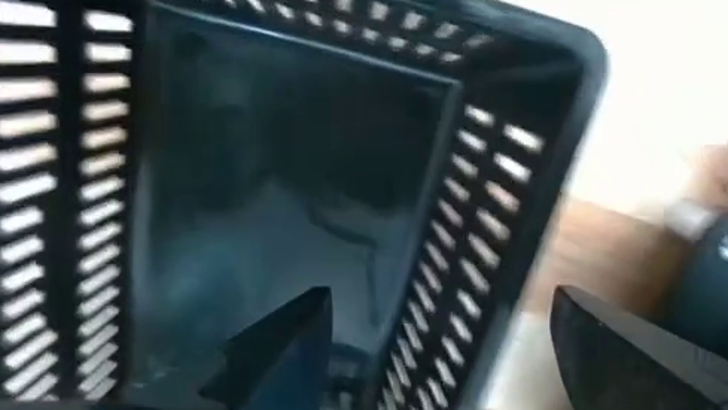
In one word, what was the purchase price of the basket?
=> Unknown
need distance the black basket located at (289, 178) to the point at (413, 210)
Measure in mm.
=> 41
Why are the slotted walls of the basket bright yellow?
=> The slotted walls of the basket are not bright yellow; they are black.
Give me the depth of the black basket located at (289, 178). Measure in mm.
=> 153
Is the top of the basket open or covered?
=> It is open.
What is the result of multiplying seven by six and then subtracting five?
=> The result is thirty-seven.
